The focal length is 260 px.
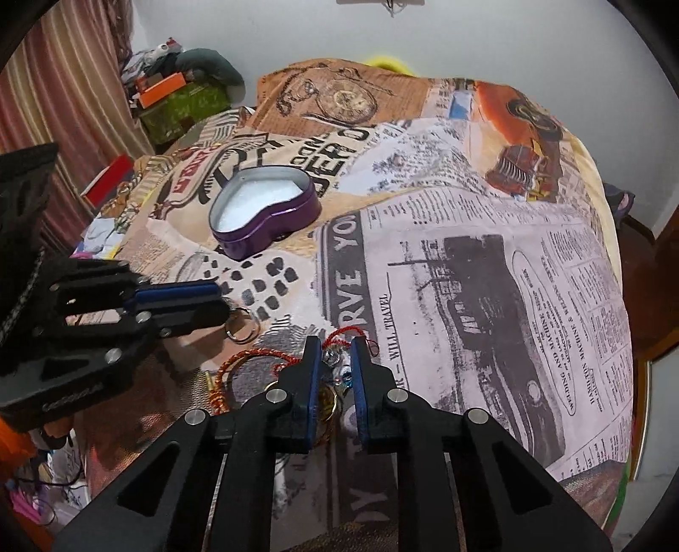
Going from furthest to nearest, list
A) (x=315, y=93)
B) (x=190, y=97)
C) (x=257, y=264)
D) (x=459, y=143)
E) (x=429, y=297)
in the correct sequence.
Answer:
1. (x=190, y=97)
2. (x=315, y=93)
3. (x=459, y=143)
4. (x=257, y=264)
5. (x=429, y=297)

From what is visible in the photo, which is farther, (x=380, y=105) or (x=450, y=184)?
(x=380, y=105)

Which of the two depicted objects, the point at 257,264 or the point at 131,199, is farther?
the point at 131,199

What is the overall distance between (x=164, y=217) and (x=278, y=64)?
143.6 cm

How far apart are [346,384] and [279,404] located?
5.4 centimetres

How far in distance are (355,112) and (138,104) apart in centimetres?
150.0

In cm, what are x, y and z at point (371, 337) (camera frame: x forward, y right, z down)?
(13.6, 2.2, 3.0)

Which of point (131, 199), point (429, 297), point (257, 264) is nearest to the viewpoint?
point (429, 297)

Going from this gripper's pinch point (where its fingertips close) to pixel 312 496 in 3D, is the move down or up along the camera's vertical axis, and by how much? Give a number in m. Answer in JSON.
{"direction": "down", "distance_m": 0.052}

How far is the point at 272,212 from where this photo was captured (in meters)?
0.212

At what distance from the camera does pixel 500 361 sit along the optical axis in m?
0.125

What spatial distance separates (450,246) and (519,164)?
0.286 metres

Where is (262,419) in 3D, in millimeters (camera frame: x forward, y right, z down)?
(67, -20, 40)

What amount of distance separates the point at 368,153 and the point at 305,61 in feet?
1.738

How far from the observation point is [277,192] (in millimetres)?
238

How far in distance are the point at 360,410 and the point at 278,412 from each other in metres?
0.025

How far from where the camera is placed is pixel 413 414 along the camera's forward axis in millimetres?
68

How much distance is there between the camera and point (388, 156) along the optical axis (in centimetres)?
27.4

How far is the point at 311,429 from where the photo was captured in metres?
0.069

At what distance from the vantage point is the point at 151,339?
97mm

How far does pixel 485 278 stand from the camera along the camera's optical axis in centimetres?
15.9

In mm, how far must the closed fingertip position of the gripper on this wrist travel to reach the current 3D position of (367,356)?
31

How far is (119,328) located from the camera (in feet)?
0.280

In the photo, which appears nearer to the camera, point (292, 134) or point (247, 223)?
point (247, 223)

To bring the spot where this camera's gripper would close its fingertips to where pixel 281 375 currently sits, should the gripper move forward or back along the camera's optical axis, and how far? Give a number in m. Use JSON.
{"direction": "back", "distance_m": 0.037}

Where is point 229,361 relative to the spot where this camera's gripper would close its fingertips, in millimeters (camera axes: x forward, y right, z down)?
(2, -56, 8)

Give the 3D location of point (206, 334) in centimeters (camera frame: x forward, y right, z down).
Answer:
(14.4, -7.6, 3.3)
